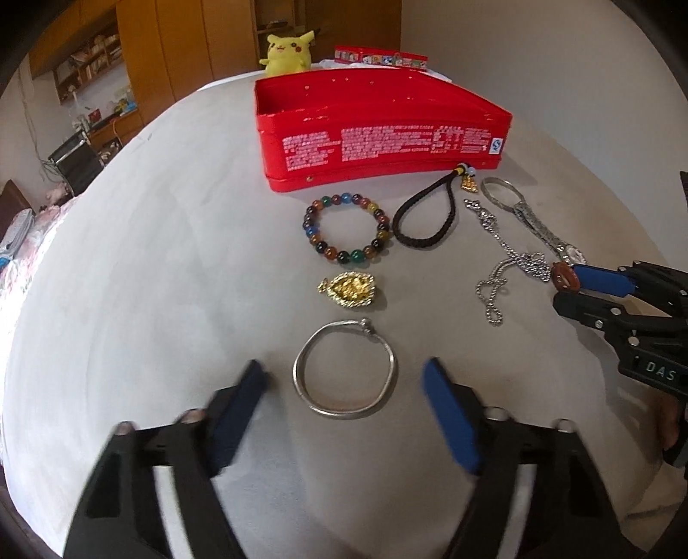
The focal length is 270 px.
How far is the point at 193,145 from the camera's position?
28.0 centimetres

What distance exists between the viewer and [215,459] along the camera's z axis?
0.06 meters

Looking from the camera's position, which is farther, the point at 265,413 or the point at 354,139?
the point at 354,139

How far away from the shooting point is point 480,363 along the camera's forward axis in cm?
11.6

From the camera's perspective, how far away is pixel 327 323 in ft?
0.43

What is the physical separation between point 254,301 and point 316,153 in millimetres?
120

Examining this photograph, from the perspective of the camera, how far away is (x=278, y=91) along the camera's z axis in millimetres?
287

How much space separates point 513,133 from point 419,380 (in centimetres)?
45.8

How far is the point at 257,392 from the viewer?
102mm

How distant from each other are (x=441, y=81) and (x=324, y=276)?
1.099 feet

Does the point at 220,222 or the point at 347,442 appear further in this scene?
the point at 220,222

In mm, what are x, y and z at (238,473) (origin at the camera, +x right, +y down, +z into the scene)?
(-46, 79, 88)

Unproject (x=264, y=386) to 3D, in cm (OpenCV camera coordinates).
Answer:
(-3.6, 4.2, 11.0)

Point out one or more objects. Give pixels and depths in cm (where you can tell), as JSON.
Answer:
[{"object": "black braided cord", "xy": [426, 219]}, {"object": "open red tin box", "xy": [379, 133], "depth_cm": 17.7}, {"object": "coloured bead bracelet", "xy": [346, 228]}, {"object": "silver bangle", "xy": [344, 372]}, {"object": "yellow plush toy", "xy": [286, 52]}, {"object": "long red pack", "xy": [381, 58]}]

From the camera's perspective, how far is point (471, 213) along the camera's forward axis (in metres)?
0.18

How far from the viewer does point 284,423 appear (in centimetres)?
10.2

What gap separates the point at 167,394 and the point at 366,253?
0.14 metres

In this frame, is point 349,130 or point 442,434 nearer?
point 442,434
